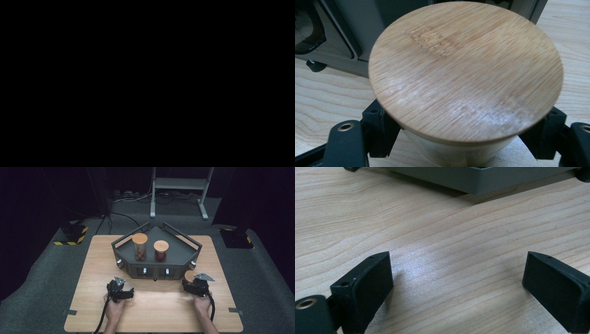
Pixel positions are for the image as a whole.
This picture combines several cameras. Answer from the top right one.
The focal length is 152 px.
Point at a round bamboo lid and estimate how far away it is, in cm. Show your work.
Location: (465, 69)
Edges: (369, 73), (562, 73)
Span in the image = 562 − 369 = 193 px
True span ≈ 5.4 cm
Distance from the camera = focal length × true span / span in the image = 152 × 5.4 / 193 = 4.3 cm
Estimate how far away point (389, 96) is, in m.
0.039
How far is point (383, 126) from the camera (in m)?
0.070
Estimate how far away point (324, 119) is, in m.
0.138
